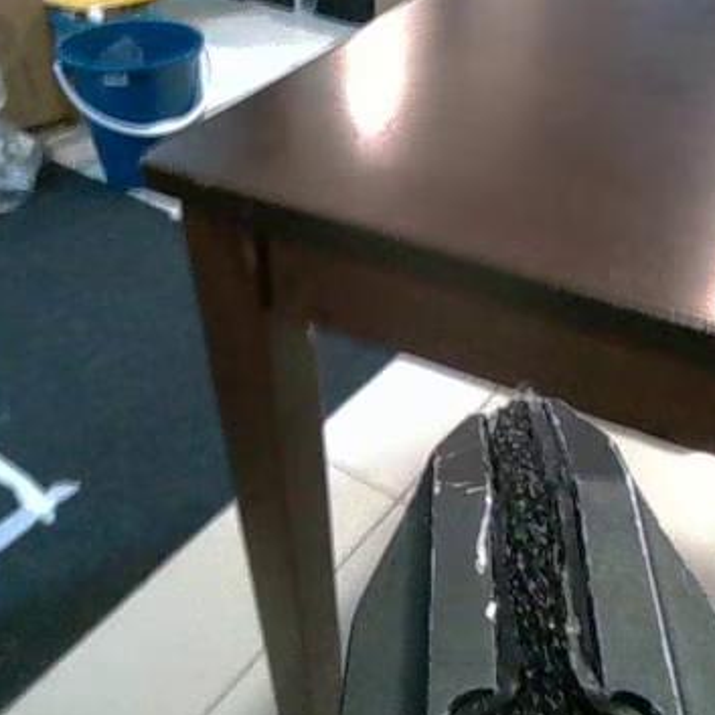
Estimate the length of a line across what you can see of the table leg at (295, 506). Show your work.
Real span ≈ 5.3 cm
Opposite edges: (241, 517), (326, 501)
Apparent span = √((326 - 241)² + (517 - 501)²) = 86 px
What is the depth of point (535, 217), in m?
0.32
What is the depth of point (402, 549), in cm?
8.1
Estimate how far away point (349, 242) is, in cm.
32.8
